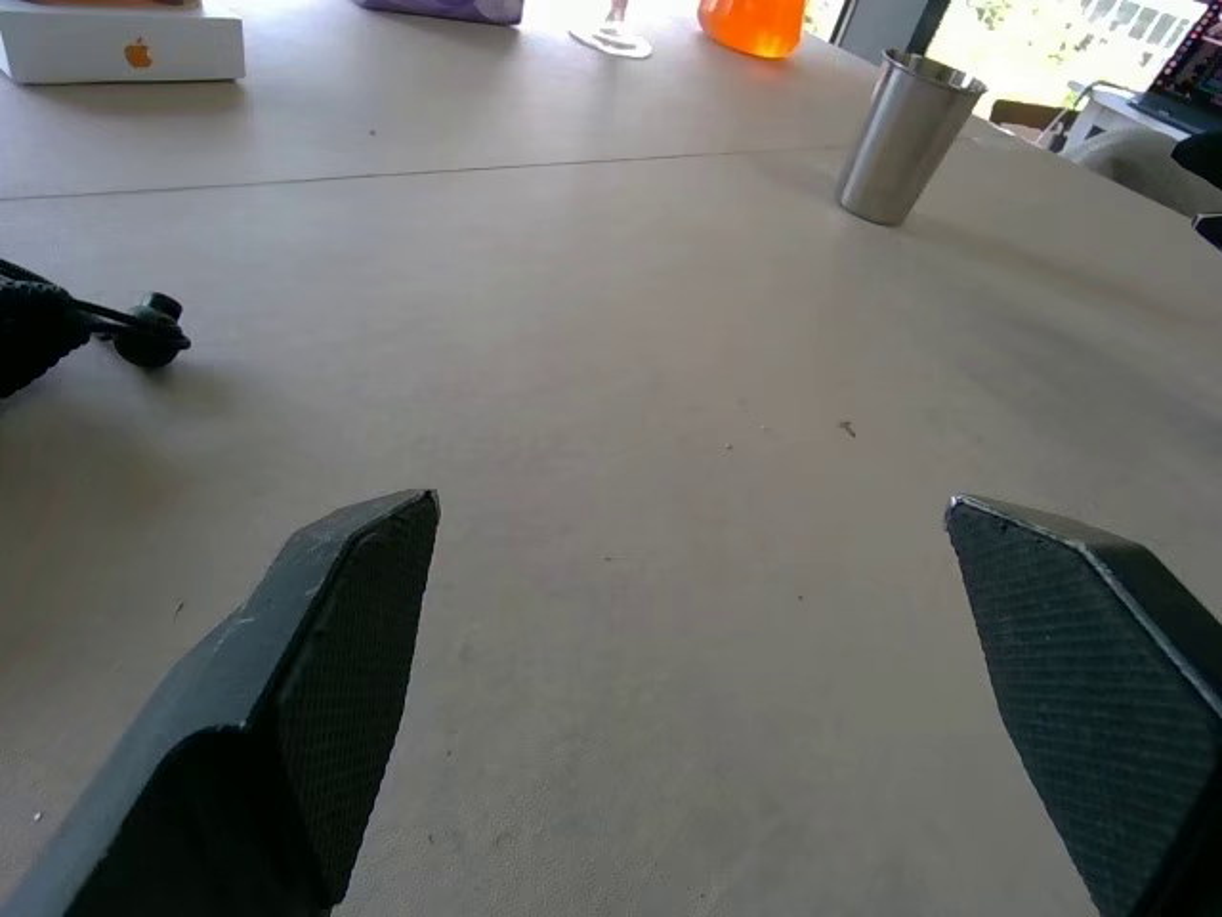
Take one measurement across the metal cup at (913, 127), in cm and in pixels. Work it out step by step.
Real span ≈ 8.7 cm
Endpoints: (875, 223), (939, 63)
Span in pixels = √((939 - 875)² + (223 - 63)²) = 172 px
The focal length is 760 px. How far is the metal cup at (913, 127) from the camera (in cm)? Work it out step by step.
Distance = focal length × real span / span in pixels = 760 × 8.7 / 172 = 38.4 cm
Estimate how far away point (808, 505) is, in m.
0.22
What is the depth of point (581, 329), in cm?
25.7
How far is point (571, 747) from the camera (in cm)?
14.5
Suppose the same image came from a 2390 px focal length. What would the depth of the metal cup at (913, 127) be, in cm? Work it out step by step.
Distance = focal length × real span / span in pixels = 2390 × 8.7 / 172 = 120.9 cm
